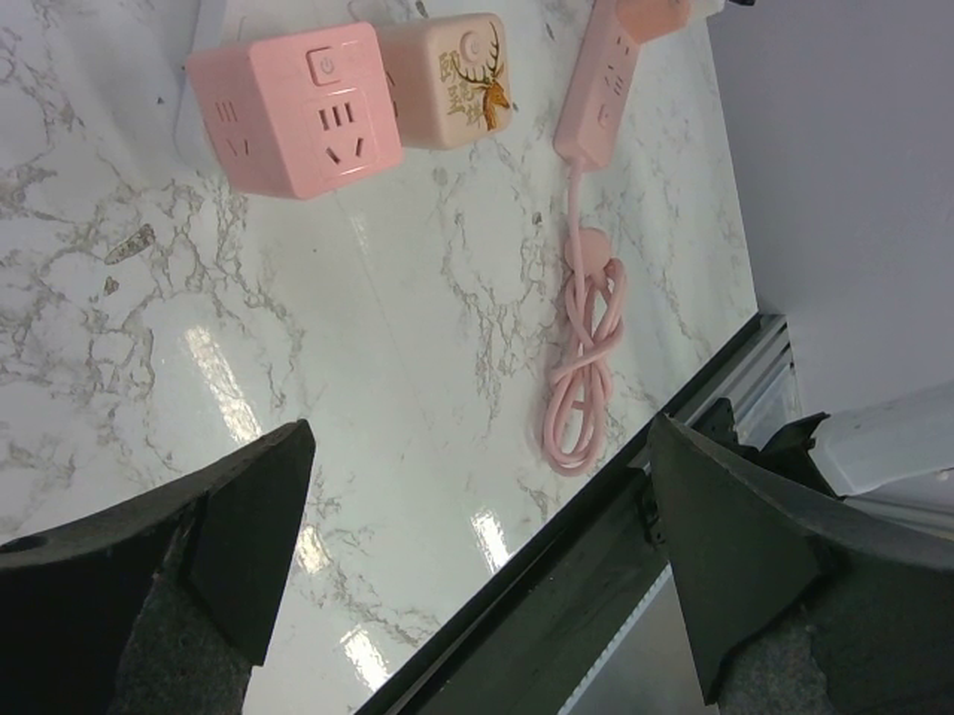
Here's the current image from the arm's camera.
Question: In this frame rotated by 180 degrees, is the pink socket block at pixel (295, 107) to the left or right of the deer-printed block at pixel (444, 63)?
Answer: right

Question: Along the camera's left-right direction, which way would the pink socket block at pixel (295, 107) have to move to get farther from the deer-printed block at pixel (444, 63): right or left?
Answer: left

